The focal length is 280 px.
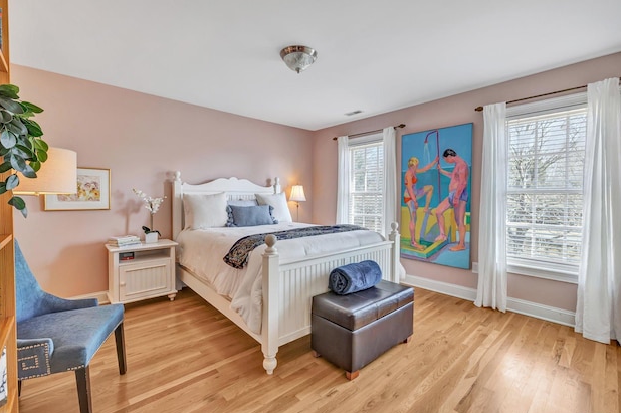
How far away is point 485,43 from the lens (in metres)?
2.27

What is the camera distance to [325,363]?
2.07 meters

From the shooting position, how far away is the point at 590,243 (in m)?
2.45

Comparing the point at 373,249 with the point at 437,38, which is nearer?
the point at 437,38

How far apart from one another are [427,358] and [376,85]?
8.84 ft

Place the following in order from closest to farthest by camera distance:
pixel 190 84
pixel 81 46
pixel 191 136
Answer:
pixel 81 46 → pixel 190 84 → pixel 191 136

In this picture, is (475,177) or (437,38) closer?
(437,38)

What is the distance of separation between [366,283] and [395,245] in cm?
88

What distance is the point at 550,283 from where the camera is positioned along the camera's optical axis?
2.76 m

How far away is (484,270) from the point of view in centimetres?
308

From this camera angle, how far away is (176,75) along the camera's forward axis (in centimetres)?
289

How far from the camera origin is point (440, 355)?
2172 millimetres

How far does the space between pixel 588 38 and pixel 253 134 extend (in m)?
3.76

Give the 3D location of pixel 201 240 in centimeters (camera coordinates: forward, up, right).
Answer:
(293, -35, -112)

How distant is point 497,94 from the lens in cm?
306

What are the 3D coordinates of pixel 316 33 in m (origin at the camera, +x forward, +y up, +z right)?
(2.15, 1.31, 0.04)

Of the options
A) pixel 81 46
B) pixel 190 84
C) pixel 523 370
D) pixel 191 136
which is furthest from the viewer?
pixel 191 136

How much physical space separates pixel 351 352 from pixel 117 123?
336 cm

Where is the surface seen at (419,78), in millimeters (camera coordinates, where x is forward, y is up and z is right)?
(2972, 1340, 1144)

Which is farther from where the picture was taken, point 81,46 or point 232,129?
point 232,129

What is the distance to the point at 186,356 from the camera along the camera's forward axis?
215 cm

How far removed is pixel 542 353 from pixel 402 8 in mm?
2734

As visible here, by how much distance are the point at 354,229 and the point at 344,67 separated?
1.58 meters
